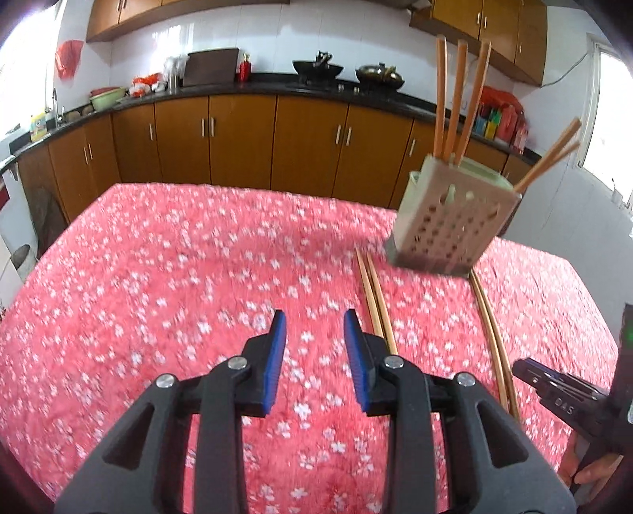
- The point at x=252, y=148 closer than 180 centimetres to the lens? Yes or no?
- Yes.
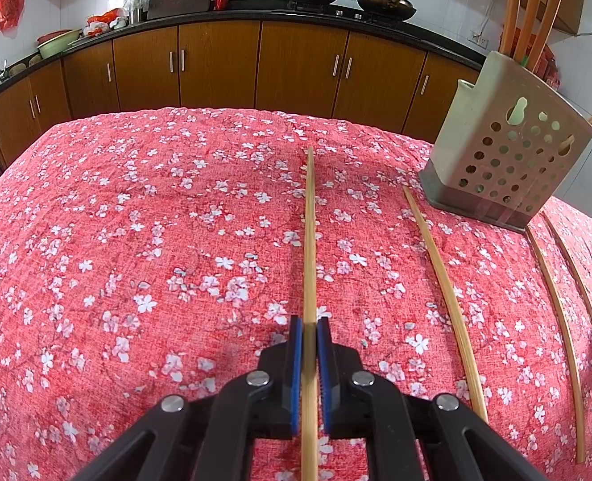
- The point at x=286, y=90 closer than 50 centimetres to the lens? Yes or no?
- No.
